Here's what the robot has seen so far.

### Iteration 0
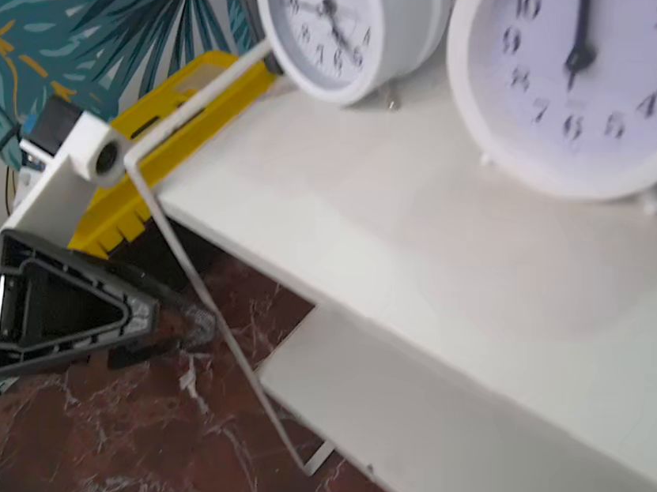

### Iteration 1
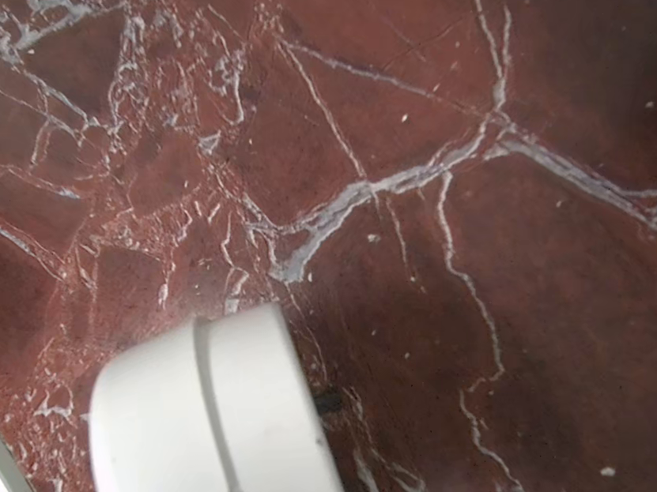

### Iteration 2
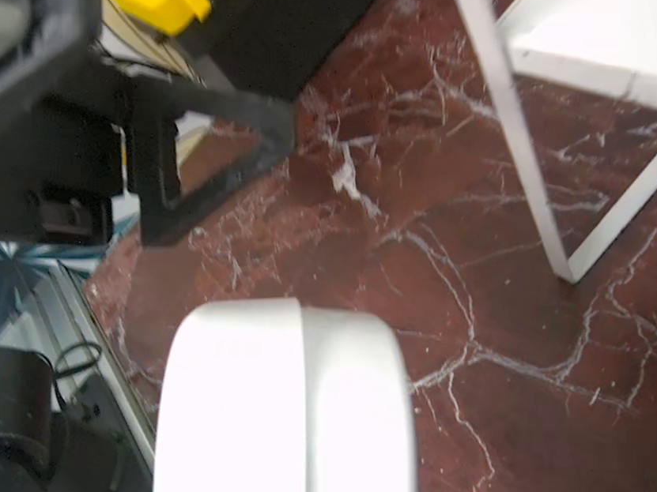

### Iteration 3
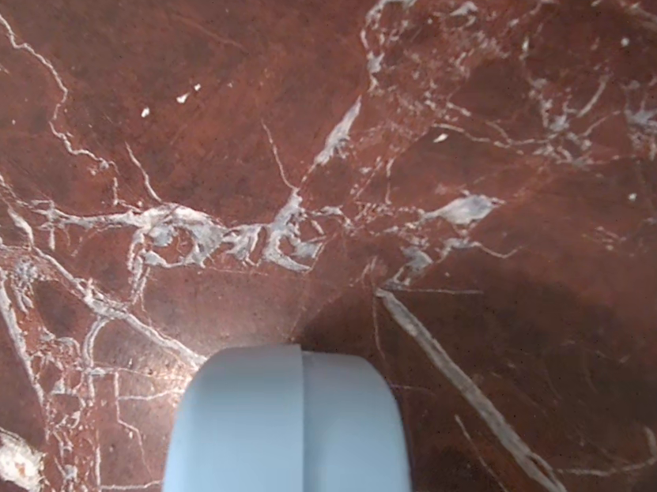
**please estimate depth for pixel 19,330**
200 mm, roughly.

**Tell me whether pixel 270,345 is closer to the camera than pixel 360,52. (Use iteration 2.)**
yes

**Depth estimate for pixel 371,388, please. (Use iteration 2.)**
It's roughly 81 mm from the lens.

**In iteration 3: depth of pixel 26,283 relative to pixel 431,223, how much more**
Pixel 26,283 sits 37 mm further back.

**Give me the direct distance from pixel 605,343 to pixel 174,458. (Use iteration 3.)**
It's about 120 mm.

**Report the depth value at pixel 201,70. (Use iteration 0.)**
763 mm or so.

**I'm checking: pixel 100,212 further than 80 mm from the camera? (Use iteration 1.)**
yes

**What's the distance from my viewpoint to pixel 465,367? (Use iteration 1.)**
Pixel 465,367 sits about 163 mm away.

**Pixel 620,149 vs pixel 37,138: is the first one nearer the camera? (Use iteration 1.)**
yes

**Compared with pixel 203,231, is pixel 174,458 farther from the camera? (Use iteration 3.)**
no

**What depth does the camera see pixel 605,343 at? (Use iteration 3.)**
The camera is 149 mm from pixel 605,343.

